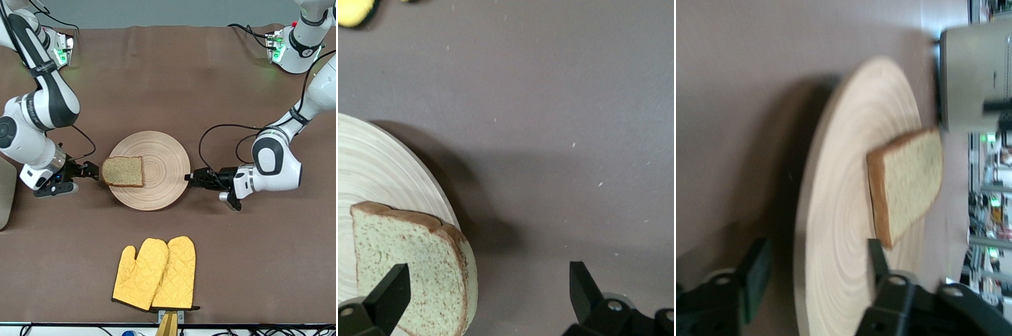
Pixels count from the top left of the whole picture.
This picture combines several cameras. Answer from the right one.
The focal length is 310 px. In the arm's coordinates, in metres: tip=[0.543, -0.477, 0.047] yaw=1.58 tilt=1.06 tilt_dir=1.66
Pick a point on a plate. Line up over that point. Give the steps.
Plate: at (834, 218)
Spot straight below the gripper: (746, 250)
Offset right in the image ≈ 0.086 m
Offset up in the image ≈ 0.004 m
Image right, in the arm's axes = (cos(yaw), sin(yaw)) = (cos(1.58), sin(1.58)) = (-0.009, 1.000)
Image up, in the arm's axes = (-sin(yaw), cos(yaw)) = (-1.000, -0.009)
Move = offset right × image right + offset up × image up = 0.086 × (-0.009, 1.000) + 0.004 × (-1.000, -0.009) = (-0.005, 0.086) m
Goal = tip + move = (0.543, -0.477) + (-0.005, 0.086) = (0.538, -0.391) m
Distance to move = √((-0.005)² + 0.086²) = 0.086 m
Already lined up (within 0.02 m)? 0.086 ≥ 0.02, so no
